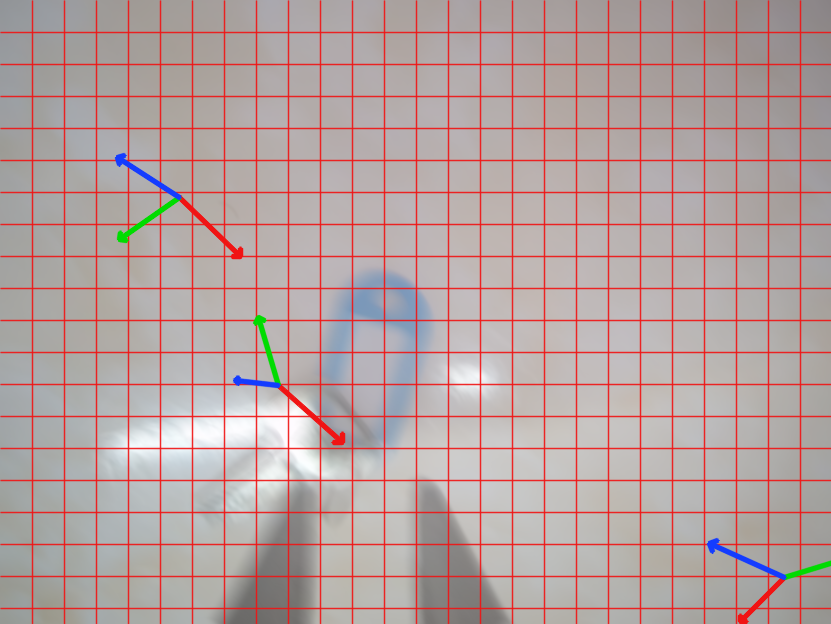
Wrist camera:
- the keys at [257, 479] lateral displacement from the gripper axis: left by 2.7 centimetres
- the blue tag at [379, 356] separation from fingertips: 3.2 centimetres
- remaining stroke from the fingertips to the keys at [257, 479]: 1.7 centimetres
